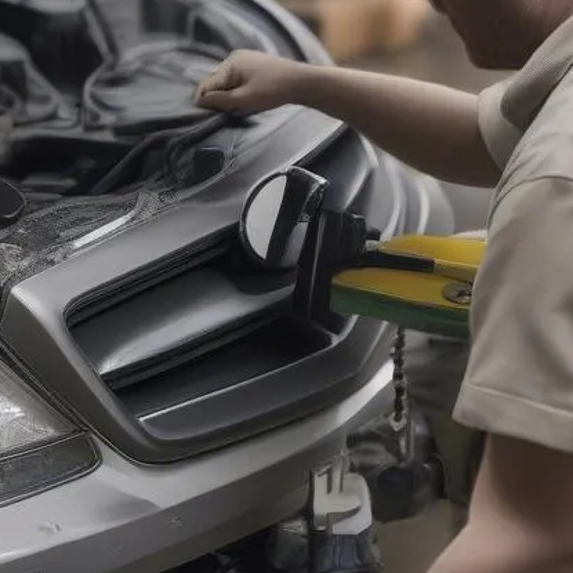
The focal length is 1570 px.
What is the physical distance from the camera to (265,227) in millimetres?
1860

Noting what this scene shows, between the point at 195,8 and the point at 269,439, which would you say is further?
the point at 195,8

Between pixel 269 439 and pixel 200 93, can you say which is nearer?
pixel 269 439

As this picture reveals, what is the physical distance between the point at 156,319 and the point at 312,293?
0.61 feet

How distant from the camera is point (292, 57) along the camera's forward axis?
7.88ft

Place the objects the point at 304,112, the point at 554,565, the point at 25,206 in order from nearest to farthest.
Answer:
the point at 554,565
the point at 25,206
the point at 304,112

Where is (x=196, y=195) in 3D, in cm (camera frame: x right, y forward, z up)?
(-11, 188, 11)

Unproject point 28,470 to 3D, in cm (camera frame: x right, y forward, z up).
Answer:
(-25, 151, -18)

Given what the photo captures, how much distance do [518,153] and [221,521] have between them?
1.90 feet

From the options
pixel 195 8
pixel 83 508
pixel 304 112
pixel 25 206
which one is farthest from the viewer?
pixel 195 8

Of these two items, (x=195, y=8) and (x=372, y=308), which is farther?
(x=195, y=8)

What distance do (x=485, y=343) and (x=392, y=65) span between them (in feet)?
14.1

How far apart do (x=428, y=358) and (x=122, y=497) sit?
0.61 metres

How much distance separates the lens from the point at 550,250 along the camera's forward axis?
1114 mm

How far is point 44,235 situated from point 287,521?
0.41 meters

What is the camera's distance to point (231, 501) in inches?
63.5

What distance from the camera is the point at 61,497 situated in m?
1.50

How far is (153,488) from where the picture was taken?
156 cm

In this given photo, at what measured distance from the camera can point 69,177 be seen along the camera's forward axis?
2.06m

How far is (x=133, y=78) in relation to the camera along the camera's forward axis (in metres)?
2.33

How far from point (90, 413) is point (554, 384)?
0.60 metres

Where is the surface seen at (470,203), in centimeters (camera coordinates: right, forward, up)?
(38, 334, 18)

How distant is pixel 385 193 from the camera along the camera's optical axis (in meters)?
2.19
